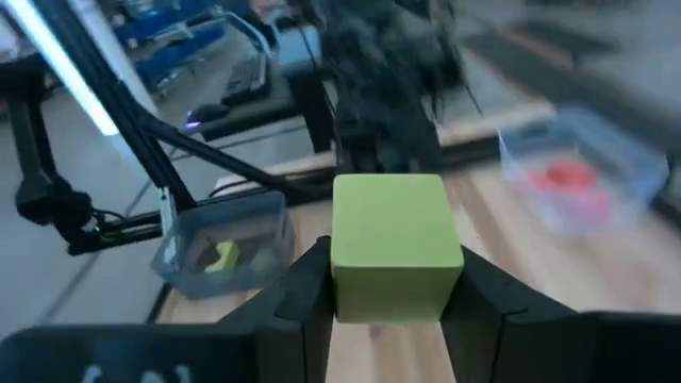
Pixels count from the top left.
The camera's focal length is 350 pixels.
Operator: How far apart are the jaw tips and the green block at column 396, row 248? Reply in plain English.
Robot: Straight-line range from the fingertips to the green block at column 396, row 248: 0.029 m.
